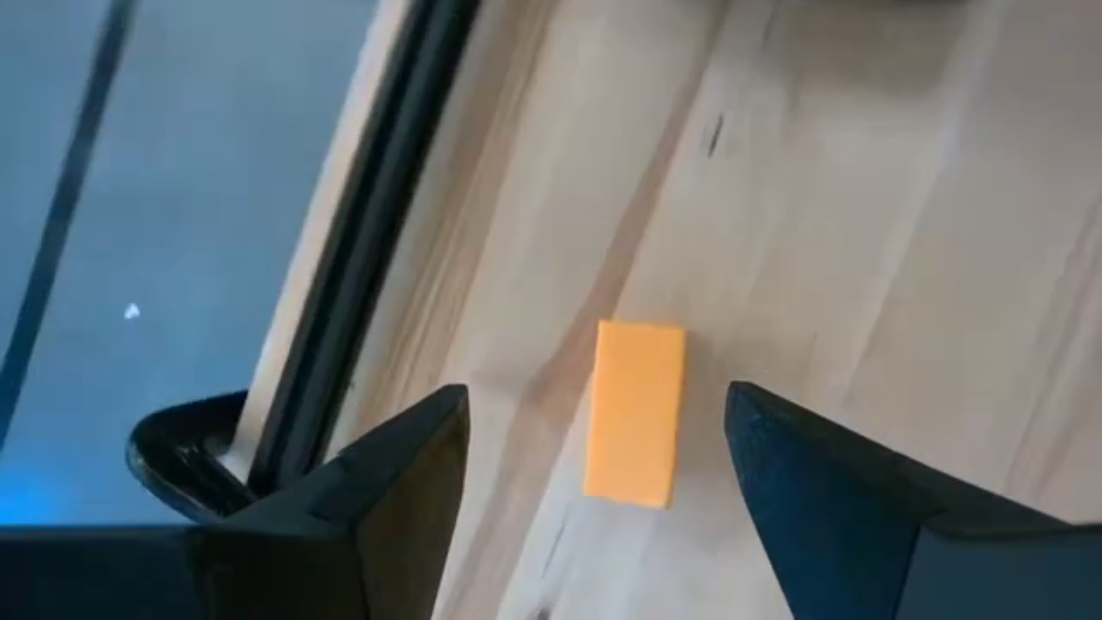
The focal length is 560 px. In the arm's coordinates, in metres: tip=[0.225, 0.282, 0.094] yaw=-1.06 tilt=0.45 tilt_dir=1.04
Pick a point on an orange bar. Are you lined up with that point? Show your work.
Orange bar: at (636, 410)
Going straight down, the gripper lands at: (643, 381)
Gap right in the image: about -0.002 m
Gap up in the image: about -0.010 m
Image right, in the arm's axes = (cos(yaw), sin(yaw)) = (cos(-1.06), sin(-1.06)) = (0.489, -0.872)
Image up, in the arm's axes = (-sin(yaw), cos(yaw)) = (0.872, 0.489)
Move = gap right * image right + gap up * image up = -0.002 * (0.489, -0.872) + (-0.010) * (0.872, 0.489) = (-0.010, -0.003) m
New position = tip + move = (0.225, 0.282) + (-0.010, -0.003) = (0.215, 0.279) m
Length of the move = sqrt((-0.010)^2 + (-0.003)^2) = 0.010 m
Lined up (within 0.02 m)? 0.010 < 0.02, so yes
